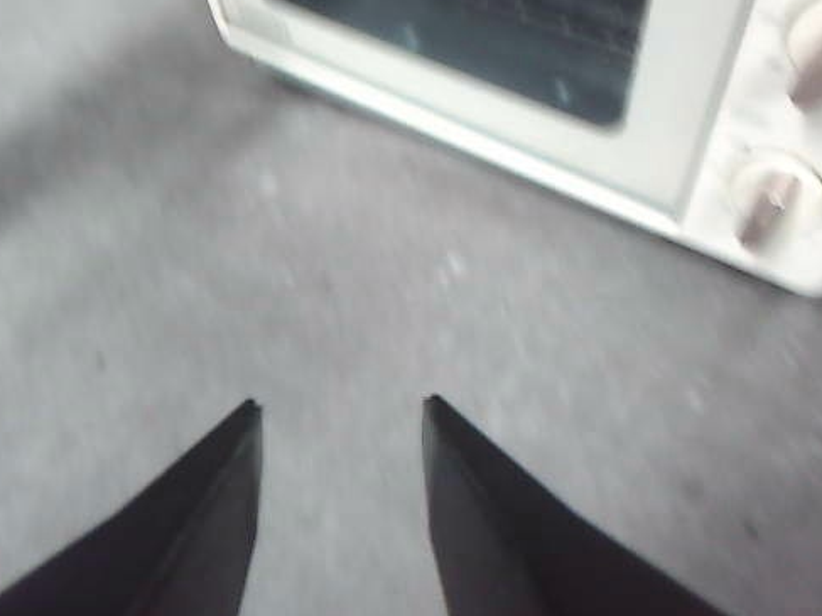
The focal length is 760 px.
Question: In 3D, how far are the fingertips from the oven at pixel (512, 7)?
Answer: 255 millimeters

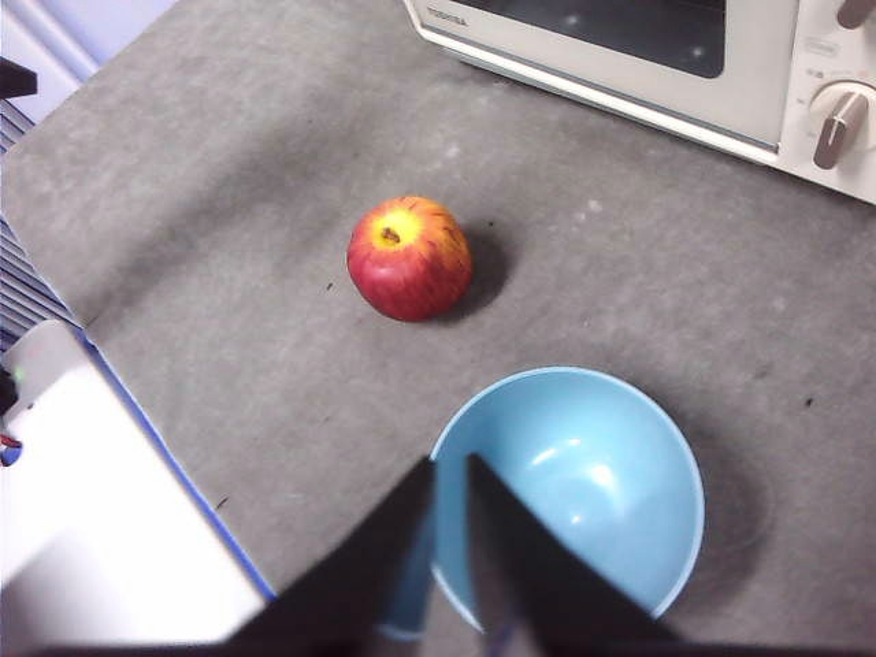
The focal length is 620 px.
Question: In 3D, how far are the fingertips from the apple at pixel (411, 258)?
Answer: 239 millimeters

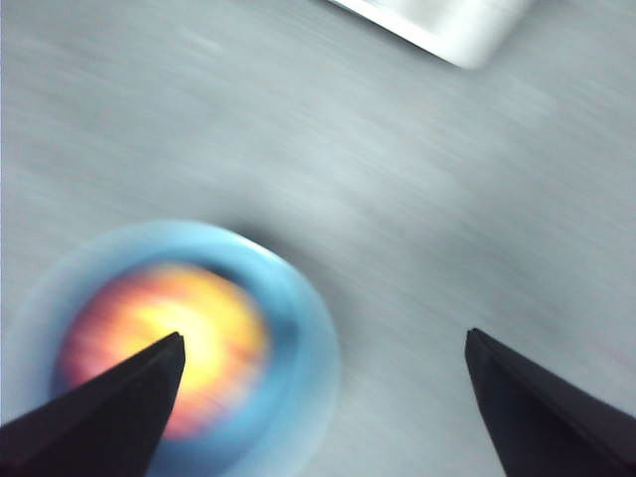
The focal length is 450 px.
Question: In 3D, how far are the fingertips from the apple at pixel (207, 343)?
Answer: 81 millimeters

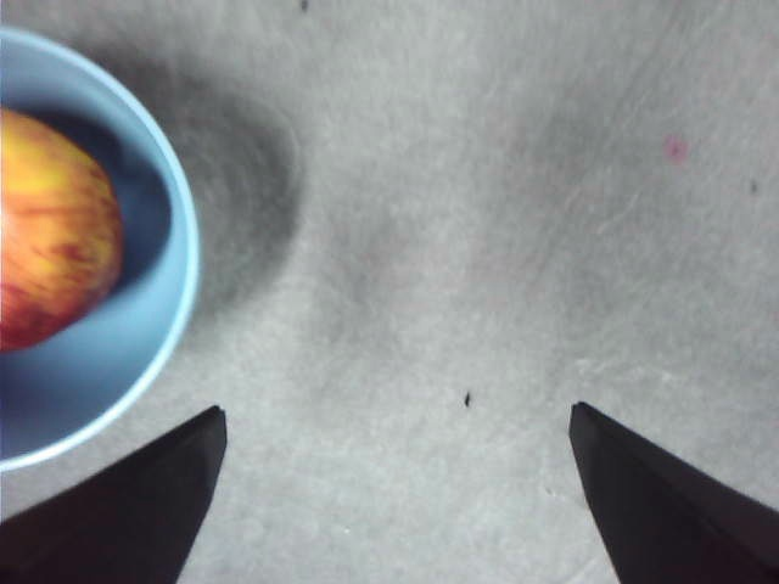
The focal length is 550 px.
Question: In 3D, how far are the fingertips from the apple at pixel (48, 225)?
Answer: 104 millimeters

